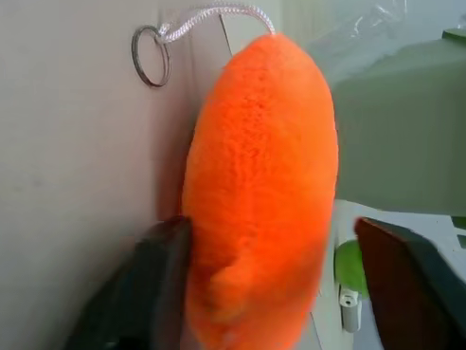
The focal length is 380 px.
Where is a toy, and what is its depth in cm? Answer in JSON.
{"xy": [259, 196], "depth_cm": 9.2}
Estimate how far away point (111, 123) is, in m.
0.096
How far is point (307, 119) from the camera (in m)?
0.099
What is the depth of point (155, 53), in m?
0.117
